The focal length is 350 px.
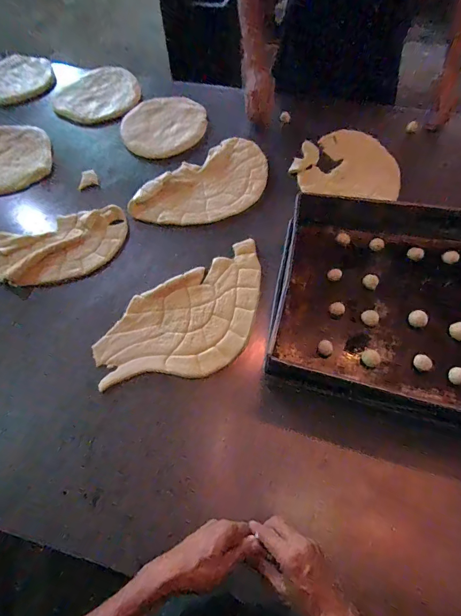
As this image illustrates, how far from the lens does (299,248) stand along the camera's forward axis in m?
0.704

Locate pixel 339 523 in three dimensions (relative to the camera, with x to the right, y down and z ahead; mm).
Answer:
(172, 337, 545)

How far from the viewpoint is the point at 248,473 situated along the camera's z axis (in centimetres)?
57.2

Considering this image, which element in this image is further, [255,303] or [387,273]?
[255,303]

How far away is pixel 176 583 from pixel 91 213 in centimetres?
78.3

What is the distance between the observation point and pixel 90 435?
634 millimetres

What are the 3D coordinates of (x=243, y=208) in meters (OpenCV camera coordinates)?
(0.031, -0.248, 0.869)

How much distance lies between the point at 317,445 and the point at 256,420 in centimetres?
10.9

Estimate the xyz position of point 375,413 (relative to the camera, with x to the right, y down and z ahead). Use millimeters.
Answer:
(242, 175, 579)

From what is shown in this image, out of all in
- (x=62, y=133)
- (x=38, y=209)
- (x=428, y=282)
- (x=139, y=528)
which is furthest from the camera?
(x=62, y=133)

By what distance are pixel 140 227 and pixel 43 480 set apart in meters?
0.554

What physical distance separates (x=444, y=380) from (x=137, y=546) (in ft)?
1.815

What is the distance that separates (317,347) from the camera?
1.961 feet

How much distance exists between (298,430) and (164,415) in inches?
9.50

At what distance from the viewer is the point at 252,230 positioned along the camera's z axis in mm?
856

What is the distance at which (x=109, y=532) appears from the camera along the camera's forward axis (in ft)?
1.819

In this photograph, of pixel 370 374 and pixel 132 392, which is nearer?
pixel 370 374

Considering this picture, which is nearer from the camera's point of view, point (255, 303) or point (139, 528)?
point (139, 528)

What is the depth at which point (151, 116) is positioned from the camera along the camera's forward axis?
3.417ft

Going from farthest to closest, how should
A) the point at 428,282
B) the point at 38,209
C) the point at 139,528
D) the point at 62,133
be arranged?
the point at 62,133, the point at 38,209, the point at 428,282, the point at 139,528

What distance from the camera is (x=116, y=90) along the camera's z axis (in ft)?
3.657

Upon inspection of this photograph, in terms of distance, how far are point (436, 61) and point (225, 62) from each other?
3.358 feet

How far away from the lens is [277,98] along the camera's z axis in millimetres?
1012
